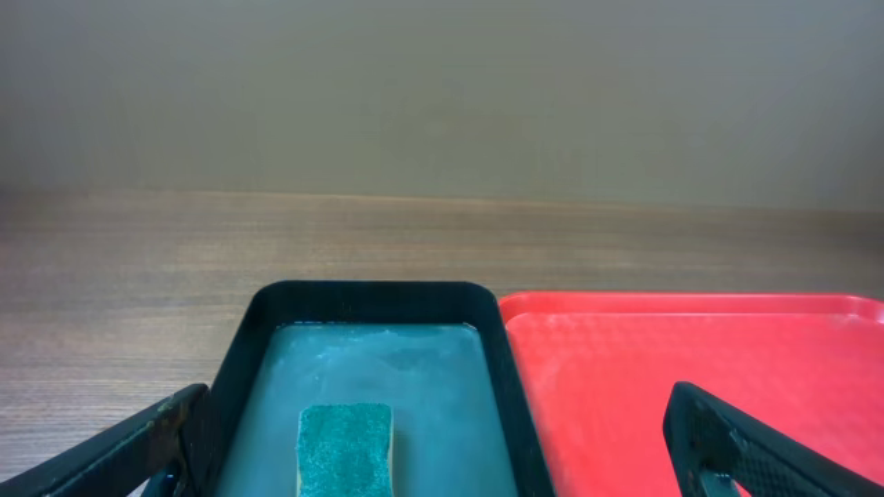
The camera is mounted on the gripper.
Input: Is the TCP nearer the tray at [781, 351] or the green sponge?
Output: the green sponge
